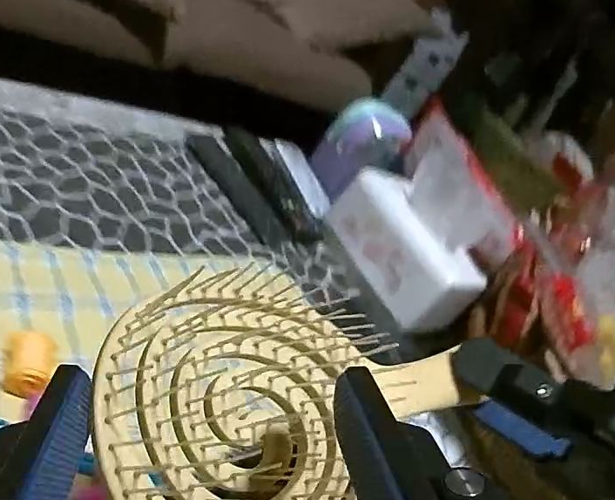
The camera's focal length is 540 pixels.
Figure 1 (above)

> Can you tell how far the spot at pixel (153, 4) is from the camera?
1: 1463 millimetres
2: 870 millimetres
2
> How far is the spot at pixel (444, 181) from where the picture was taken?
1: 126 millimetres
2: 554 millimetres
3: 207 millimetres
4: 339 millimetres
2
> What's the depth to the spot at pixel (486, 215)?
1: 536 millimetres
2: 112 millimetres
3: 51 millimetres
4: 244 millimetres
1
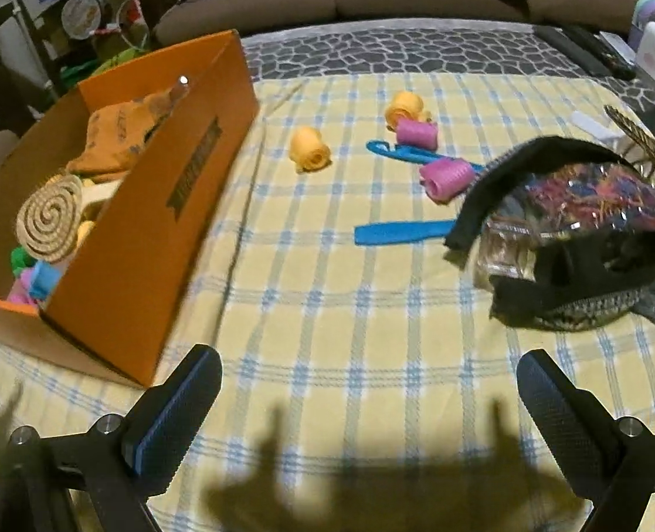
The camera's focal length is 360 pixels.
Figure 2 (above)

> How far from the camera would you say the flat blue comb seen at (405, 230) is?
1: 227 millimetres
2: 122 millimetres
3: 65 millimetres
1
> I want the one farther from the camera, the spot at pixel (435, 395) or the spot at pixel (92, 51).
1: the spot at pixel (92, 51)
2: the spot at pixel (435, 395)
1
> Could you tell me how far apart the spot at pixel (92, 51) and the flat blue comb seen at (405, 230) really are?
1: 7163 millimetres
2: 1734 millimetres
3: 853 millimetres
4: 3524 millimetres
2
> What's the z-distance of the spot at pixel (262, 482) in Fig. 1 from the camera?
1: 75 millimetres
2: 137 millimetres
2
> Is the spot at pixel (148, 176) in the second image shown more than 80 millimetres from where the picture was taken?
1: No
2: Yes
2
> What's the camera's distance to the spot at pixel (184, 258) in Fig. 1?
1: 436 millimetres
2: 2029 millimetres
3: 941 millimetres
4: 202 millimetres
1
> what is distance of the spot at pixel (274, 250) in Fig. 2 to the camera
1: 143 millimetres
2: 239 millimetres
2
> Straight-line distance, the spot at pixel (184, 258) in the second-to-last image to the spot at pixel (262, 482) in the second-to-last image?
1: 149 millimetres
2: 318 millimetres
2
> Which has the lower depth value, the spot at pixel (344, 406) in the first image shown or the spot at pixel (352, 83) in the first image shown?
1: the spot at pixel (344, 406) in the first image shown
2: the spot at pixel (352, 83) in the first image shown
1
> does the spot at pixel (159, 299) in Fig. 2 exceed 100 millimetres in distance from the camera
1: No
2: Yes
2
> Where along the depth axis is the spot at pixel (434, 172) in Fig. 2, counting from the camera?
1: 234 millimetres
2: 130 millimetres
1
